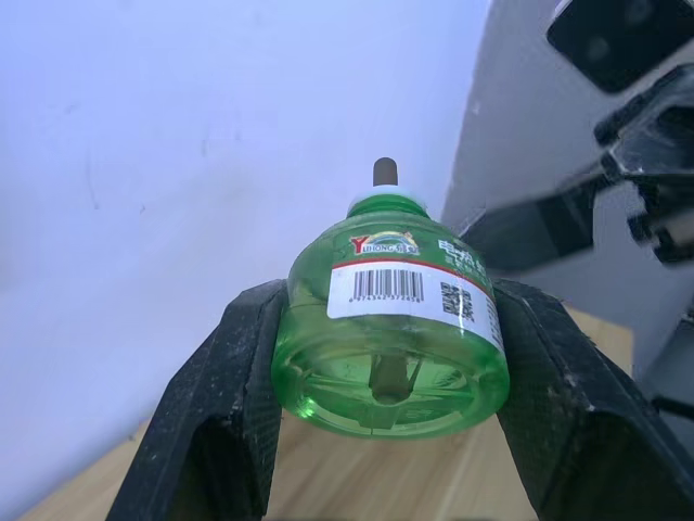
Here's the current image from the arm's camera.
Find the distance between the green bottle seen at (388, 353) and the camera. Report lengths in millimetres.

The green bottle seen at (388, 353) sits about 67 millimetres away.

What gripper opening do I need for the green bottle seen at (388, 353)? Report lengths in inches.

The green bottle seen at (388, 353): about 1.8 inches.

